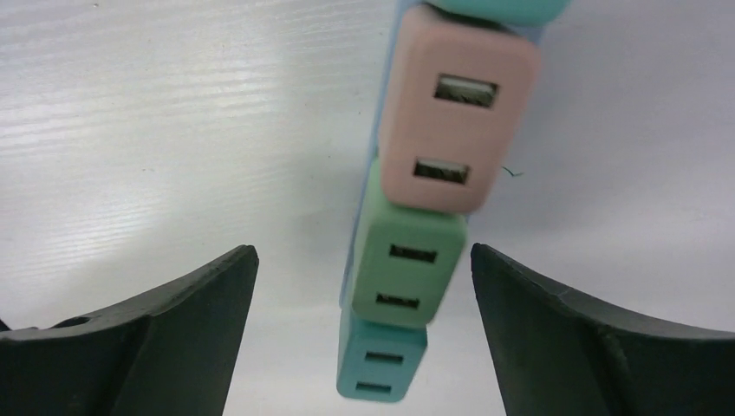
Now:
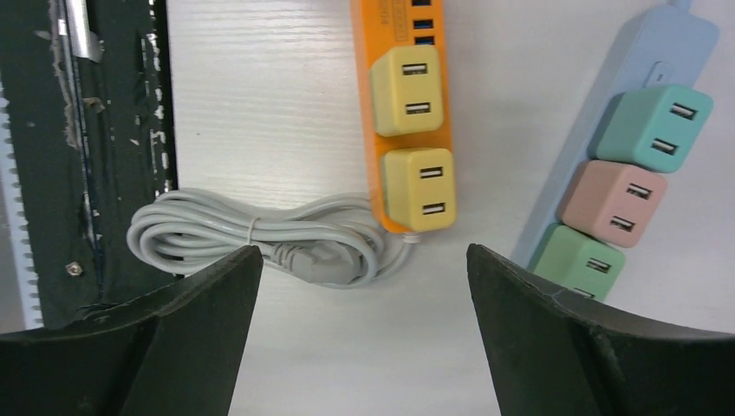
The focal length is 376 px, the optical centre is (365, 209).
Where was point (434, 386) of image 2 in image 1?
[318, 345]
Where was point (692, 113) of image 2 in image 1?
out of view
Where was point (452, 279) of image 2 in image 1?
[289, 230]
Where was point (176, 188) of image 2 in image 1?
out of view
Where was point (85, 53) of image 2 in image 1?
out of view
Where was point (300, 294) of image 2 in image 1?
[107, 275]
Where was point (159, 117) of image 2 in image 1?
out of view
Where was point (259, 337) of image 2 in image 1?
hidden
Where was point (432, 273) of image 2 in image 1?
[260, 226]
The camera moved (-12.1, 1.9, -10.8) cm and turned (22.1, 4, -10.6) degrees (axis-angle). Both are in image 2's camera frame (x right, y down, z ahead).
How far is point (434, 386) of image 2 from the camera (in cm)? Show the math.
Match in image 1: (318, 345)
Lens distortion: small
With the camera's turn undone = (318, 345) rotated by (-22.1, -4, 10.6) degrees = (228, 532)
Disparity in x = 228 - 434 = -206 px
Pixels from centre = 228 - 365 = -137 px
Depth = (focal length × move right - pixels from centre × move ahead) / disparity = (376 × (-12.1) - (-137) × (-10.8)) / (-206) = (-4549.6 - 1479.6) / (-206) = -6029.2 / (-206) = 29.3 cm
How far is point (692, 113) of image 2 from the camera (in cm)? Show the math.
Match in image 1: out of view, so can't triangulate
Depth by eye ≈ 18.1 cm
